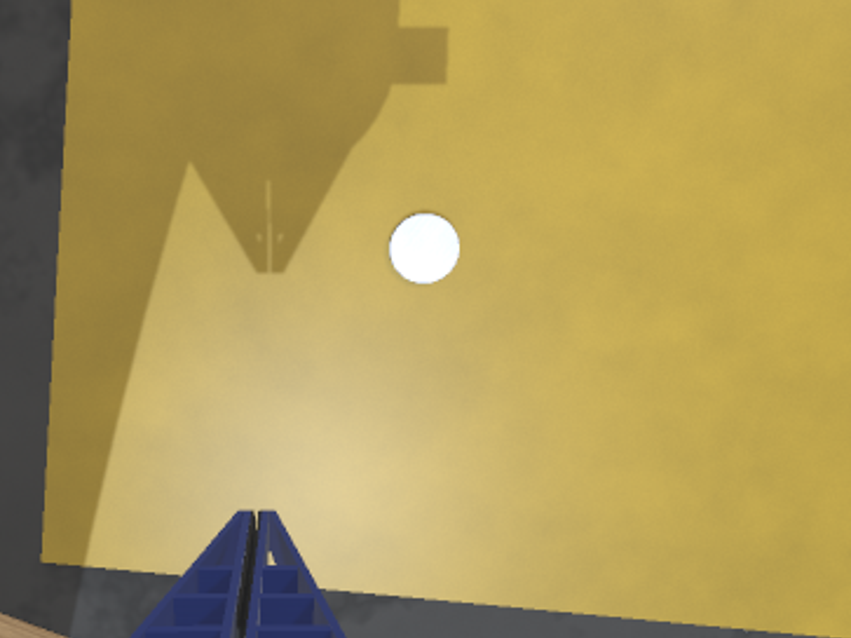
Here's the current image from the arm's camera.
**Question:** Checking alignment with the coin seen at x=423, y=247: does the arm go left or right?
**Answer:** Right.

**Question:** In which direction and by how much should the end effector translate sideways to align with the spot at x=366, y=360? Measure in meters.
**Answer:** That's 0.033 m right.

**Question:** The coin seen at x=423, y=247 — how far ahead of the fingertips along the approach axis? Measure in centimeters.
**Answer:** 9.3 cm more.

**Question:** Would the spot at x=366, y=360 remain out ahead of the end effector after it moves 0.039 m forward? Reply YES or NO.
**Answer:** YES

